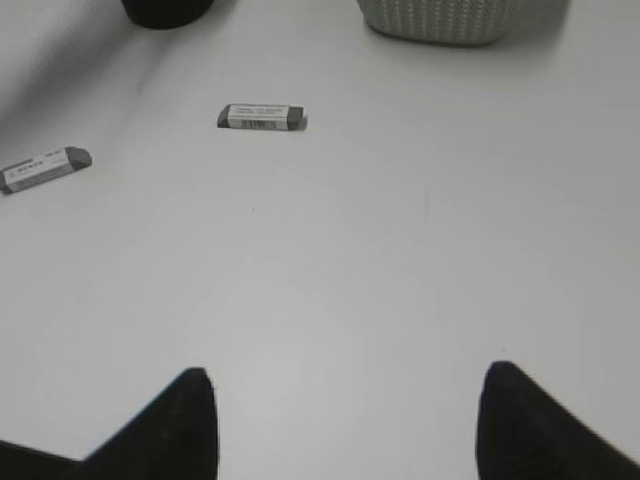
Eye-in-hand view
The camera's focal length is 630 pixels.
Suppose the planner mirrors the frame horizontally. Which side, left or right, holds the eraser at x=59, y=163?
Right.
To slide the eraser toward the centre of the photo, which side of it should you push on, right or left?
Left.
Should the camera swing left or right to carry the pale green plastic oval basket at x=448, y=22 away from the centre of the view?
Left.
